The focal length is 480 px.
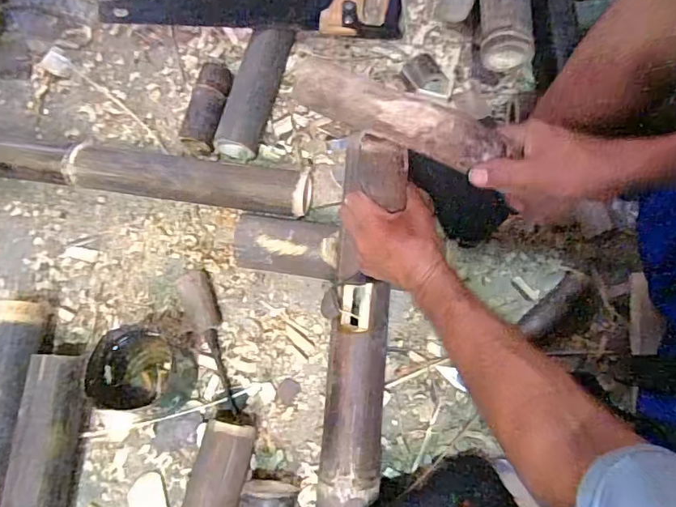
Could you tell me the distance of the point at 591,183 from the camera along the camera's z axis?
40.9cm

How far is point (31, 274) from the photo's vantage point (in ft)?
2.332

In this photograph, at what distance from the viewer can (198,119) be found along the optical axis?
725 millimetres

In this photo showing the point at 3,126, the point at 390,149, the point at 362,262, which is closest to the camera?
the point at 390,149

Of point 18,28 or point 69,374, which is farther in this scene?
point 18,28

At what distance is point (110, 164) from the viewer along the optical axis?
0.685m

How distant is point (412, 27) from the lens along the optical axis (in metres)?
0.806

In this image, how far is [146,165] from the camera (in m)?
0.684

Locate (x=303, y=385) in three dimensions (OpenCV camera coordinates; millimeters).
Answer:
(-46, 181, 662)

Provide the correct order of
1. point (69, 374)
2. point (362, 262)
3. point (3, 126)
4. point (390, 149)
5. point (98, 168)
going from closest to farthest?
1. point (390, 149)
2. point (362, 262)
3. point (69, 374)
4. point (98, 168)
5. point (3, 126)

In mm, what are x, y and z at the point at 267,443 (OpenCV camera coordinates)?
(-93, 251, 642)

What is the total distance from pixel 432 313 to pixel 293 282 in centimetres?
27.0

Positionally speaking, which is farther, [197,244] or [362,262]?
[197,244]

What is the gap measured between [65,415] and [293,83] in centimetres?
56.5

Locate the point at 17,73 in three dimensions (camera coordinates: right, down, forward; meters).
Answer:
(-0.529, -0.298, 0.804)

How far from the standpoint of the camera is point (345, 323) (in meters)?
0.588

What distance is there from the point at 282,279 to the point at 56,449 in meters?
0.341

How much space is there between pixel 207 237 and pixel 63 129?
1.019 feet

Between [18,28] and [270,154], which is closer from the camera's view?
[270,154]

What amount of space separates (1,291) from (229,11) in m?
0.526

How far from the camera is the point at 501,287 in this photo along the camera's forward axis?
0.686m

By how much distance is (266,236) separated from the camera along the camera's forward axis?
653mm

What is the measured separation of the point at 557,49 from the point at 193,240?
623mm
